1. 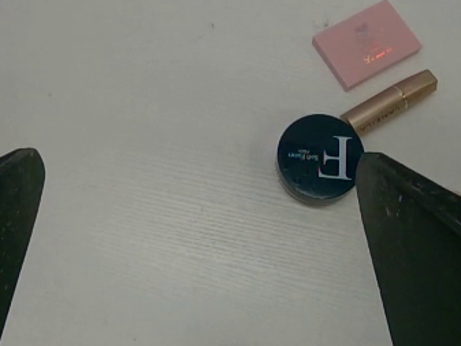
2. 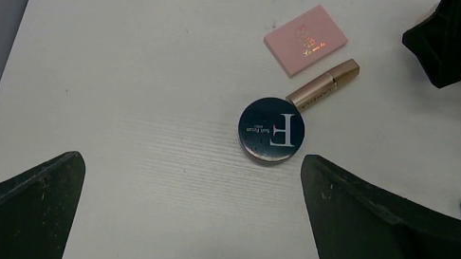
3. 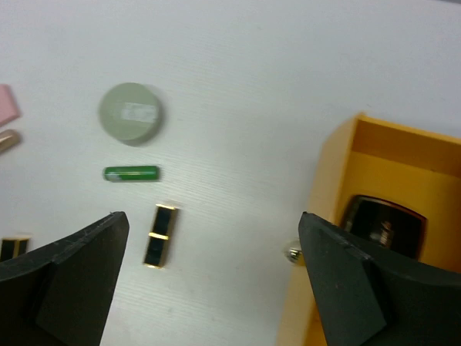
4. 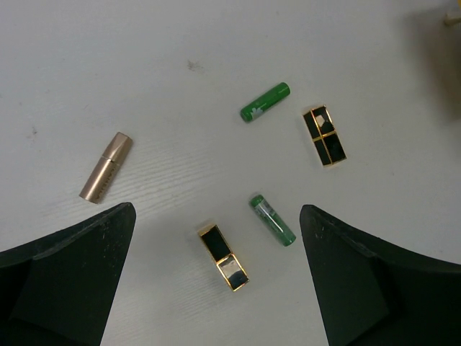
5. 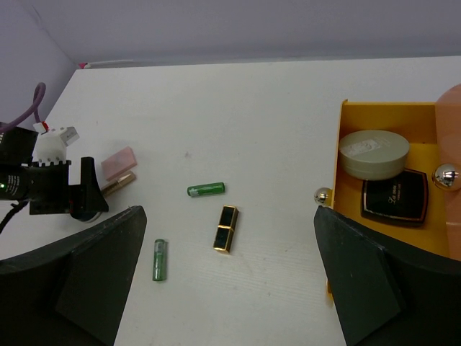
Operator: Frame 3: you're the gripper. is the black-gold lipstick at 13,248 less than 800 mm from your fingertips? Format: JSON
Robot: {"result": true}
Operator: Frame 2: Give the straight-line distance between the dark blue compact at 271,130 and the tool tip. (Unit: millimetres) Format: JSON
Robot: {"result_mm": 214}
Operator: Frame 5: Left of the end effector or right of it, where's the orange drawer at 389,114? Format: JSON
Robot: {"result": "right"}
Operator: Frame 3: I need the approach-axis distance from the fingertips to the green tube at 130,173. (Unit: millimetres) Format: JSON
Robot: {"result_mm": 168}
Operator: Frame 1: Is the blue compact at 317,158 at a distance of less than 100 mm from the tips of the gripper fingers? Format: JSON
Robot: {"result": false}
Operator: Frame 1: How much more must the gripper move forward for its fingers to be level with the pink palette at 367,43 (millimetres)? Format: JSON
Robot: {"result_mm": 231}
